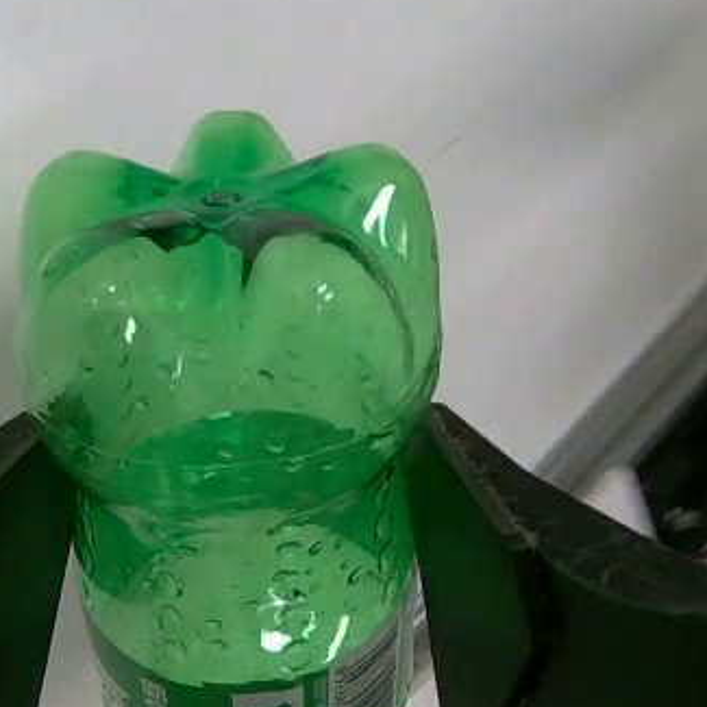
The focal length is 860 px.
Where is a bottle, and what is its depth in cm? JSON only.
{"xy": [225, 449], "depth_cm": 11.0}
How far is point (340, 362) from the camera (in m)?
0.111
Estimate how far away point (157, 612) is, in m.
0.122
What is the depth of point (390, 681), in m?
0.136
